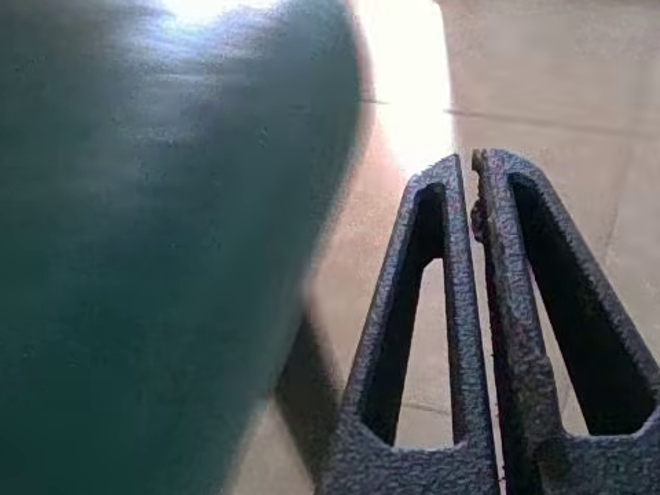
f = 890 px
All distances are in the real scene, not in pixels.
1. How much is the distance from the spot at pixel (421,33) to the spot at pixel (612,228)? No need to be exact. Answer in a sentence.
It comes to 0.7 m.
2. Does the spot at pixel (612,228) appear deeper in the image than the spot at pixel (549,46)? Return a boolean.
False
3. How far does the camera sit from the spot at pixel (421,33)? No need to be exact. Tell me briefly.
About 1.6 m.
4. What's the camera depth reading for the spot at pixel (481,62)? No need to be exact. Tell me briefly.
Roughly 1.5 m from the viewpoint.
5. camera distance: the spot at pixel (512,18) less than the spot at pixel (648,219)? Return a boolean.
False
